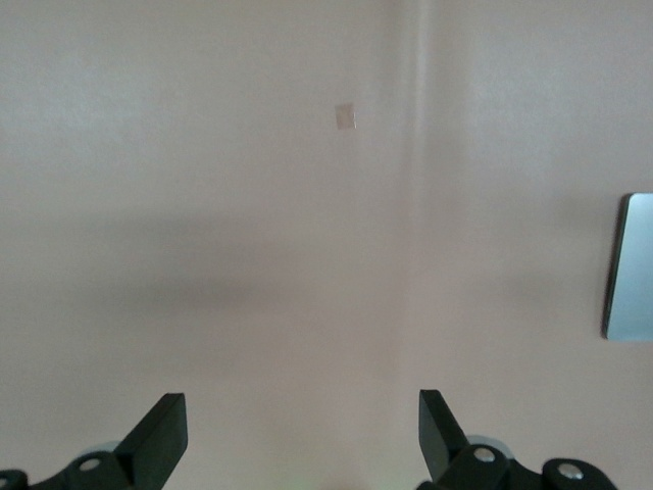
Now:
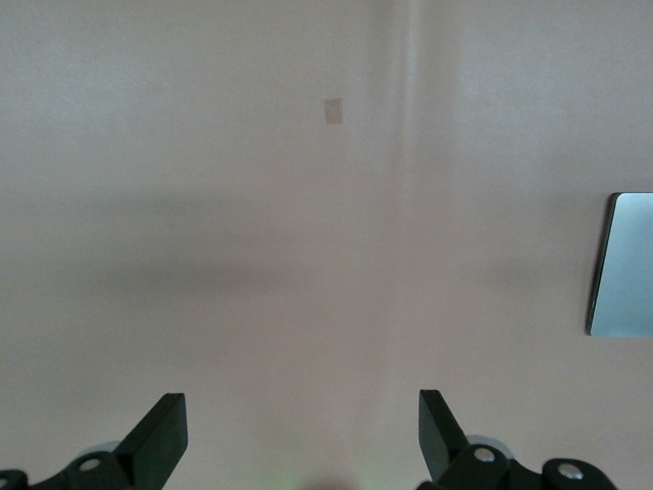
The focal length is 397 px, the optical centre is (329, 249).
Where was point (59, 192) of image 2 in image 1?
[74, 199]
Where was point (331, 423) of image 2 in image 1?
[343, 430]
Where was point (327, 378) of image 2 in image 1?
[339, 384]
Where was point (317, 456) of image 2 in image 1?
[330, 465]
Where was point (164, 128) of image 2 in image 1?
[178, 134]
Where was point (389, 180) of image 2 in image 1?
[400, 183]
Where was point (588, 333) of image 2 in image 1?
[604, 337]
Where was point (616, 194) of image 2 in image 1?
[629, 195]
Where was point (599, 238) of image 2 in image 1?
[613, 240]
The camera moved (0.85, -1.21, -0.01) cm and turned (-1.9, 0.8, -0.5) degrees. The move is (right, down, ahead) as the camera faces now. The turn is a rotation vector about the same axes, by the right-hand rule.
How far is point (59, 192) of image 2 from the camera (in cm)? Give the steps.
In image 1: (74, 199)
Lens distortion: small
Corrected for the turn = (74, 199) rotated by (1.9, -0.8, 0.5) degrees = (65, 183)
Disparity in y = 183 - 192 = -9 px, too small to triangulate
Estimated depth ≈ 51.8 cm
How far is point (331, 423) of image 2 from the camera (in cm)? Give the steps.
In image 1: (343, 430)
Lens distortion: small
Corrected for the turn = (343, 430) rotated by (1.9, -0.8, 0.5) degrees = (336, 414)
Disparity in y = 414 - 423 = -9 px, too small to triangulate
Estimated depth ≈ 61.9 cm
